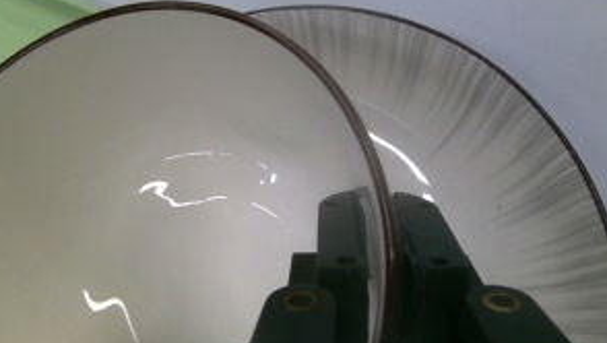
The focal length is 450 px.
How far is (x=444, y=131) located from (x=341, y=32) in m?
0.045

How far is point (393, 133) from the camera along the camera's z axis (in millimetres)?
148

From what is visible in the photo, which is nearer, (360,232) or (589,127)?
(360,232)

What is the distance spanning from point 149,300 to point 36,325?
1.23 inches

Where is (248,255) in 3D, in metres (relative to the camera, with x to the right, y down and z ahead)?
(-0.016, 0.025, 0.134)

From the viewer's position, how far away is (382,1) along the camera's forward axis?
178mm

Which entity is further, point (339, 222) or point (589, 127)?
point (589, 127)

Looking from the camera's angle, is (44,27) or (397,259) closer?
(397,259)

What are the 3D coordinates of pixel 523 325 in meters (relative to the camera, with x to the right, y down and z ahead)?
(0.031, 0.022, 0.060)

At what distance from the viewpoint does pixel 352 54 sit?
147 millimetres

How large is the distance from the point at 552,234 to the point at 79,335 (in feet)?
0.470

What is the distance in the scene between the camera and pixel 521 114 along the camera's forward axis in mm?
126

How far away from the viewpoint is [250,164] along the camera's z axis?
0.129m

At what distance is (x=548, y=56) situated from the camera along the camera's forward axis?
0.152 metres

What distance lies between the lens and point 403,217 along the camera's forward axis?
90 mm

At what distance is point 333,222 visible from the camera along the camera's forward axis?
0.089m

